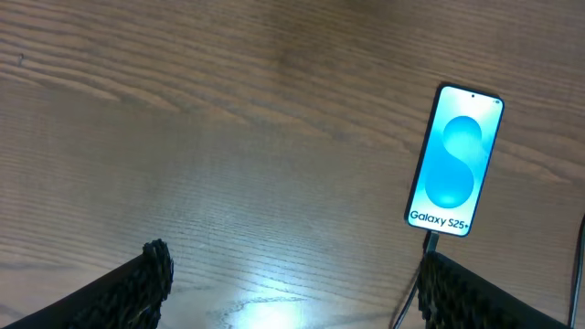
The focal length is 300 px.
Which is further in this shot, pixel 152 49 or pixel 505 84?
pixel 505 84

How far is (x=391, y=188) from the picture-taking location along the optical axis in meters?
0.327

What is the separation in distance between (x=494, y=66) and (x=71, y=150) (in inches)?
18.01

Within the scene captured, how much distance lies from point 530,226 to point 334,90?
28.0 cm

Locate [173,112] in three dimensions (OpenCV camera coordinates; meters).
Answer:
(-0.125, -0.053, 0.304)

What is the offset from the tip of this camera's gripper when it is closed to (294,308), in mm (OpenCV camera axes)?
(1, 128, 238)

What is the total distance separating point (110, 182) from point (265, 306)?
8.40 inches

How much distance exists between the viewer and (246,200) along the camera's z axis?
0.318 metres

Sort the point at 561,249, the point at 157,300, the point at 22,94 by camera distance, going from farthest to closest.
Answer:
the point at 561,249 → the point at 22,94 → the point at 157,300

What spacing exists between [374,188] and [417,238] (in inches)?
3.06

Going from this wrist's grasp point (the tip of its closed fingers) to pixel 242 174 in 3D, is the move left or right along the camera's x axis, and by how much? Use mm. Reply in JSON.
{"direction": "left", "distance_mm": 54}

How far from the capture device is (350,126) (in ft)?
1.043

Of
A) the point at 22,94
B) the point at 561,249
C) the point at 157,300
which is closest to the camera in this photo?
the point at 157,300

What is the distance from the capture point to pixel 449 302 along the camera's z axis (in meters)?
0.080

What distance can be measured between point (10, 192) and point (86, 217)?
3.05 inches

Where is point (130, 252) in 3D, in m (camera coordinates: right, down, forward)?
(-0.176, 0.094, 0.314)

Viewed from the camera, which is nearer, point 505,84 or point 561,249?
point 505,84

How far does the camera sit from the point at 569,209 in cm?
34.5

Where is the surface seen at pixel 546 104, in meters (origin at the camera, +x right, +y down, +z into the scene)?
(0.284, -0.068, 0.332)

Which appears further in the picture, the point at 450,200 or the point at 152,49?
the point at 450,200

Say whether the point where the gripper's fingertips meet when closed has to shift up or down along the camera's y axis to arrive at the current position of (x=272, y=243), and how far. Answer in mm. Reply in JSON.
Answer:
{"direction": "down", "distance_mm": 52}

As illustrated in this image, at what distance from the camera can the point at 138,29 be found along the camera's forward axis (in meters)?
0.295

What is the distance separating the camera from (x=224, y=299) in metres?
0.327

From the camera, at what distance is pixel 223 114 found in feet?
1.009

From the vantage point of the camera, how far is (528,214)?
13.45 inches

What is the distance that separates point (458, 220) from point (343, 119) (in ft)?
0.558

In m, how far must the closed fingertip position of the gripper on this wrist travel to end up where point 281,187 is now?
0.224
